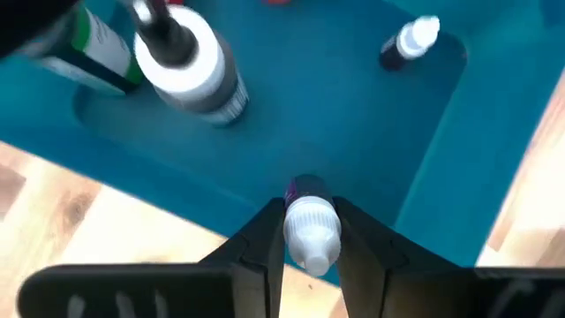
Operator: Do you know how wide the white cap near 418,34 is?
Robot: ~1.9 cm
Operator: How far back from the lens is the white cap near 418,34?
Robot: ~16.6 cm
